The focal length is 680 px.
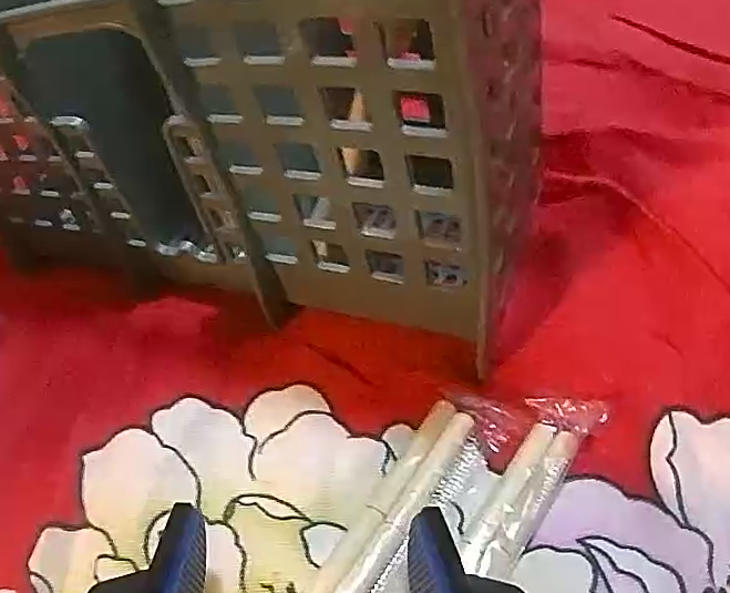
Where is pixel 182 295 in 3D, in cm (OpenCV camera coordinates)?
(-5.2, -0.1, 19.2)

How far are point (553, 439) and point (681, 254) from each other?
0.064 m

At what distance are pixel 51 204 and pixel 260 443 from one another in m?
0.101

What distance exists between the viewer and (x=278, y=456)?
0.150 meters

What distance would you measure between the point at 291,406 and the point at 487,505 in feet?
0.172

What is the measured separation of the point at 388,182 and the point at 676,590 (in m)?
0.099

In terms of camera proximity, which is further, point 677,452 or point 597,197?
point 597,197

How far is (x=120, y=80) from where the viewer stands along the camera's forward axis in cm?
15.2

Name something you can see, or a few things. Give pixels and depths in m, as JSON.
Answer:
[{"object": "grey slotted utensil holder", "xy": [269, 74], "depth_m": 0.123}]

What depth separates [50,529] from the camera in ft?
0.463

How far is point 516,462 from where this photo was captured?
0.139m

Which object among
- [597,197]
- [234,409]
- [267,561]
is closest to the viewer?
[267,561]

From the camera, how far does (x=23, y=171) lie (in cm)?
18.0

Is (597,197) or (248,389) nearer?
(248,389)

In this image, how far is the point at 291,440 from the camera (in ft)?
0.501

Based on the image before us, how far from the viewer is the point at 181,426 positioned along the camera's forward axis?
157mm

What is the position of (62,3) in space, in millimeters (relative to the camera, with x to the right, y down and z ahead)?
(-61, -63, 123)

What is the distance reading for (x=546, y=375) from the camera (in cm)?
15.3
